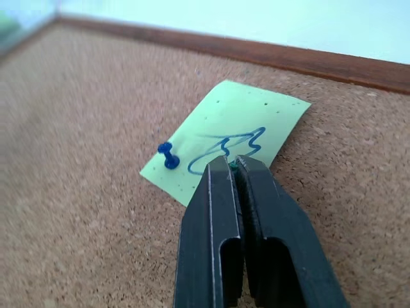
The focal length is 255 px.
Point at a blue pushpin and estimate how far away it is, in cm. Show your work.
Pixel: (168, 157)
Endpoints: (163, 144), (175, 168)
Size in pixels = √((175 - 163)² + (168 - 144)²) = 27 px
Actual size ≈ 1.6 cm
Distance from the camera = focal length × actual size / size in pixels = 255 × 1.6 / 27 = 15.1 cm
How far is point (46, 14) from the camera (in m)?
0.336
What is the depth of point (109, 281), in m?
0.124
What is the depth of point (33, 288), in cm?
12.9
